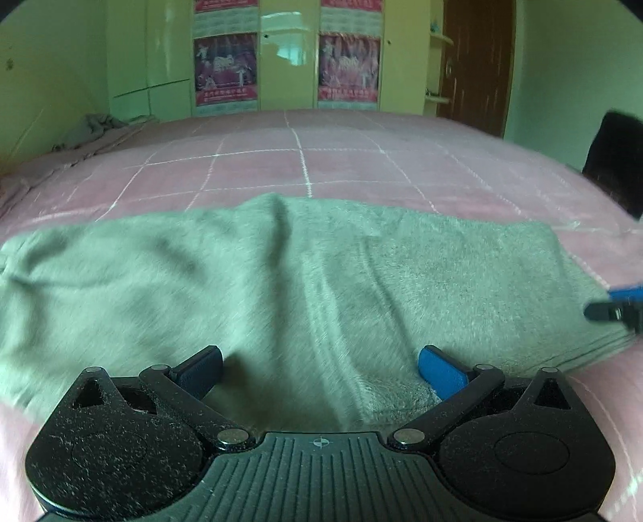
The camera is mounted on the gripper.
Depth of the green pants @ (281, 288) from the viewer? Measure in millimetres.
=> 203 mm
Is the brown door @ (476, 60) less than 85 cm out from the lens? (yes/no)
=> No
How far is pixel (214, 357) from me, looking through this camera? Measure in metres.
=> 0.128 m
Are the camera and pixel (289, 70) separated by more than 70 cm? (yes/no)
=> Yes
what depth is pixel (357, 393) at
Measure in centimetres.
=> 13.8 cm
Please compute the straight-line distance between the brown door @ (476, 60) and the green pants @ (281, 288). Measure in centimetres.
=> 303.8 cm
